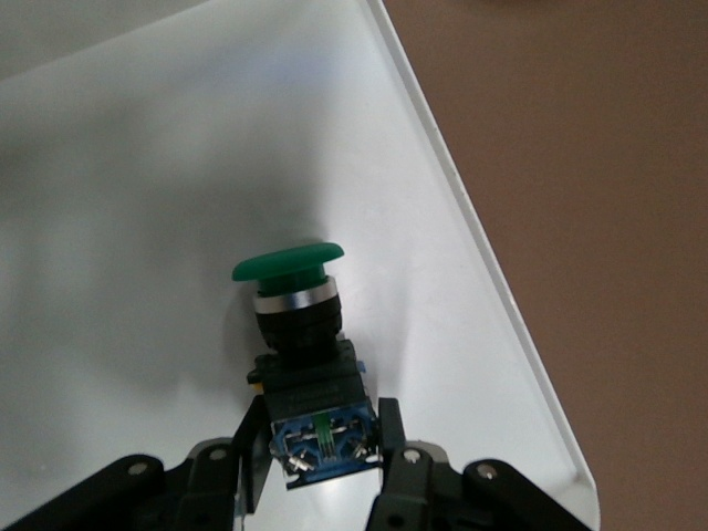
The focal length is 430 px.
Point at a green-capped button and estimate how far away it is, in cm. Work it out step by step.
Position in the image: (293, 270)
Edge pixels: (284, 250), (294, 291)
Apparent size = √((294 − 284)² + (291 − 250)²) = 42 px
Physical size ≈ 1.5 cm
Depth = focal length × physical size / apparent size = 430 × 1.5 / 42 = 15.4 cm
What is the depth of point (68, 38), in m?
0.156
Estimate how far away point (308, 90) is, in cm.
17.9
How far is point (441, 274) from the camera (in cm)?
19.0
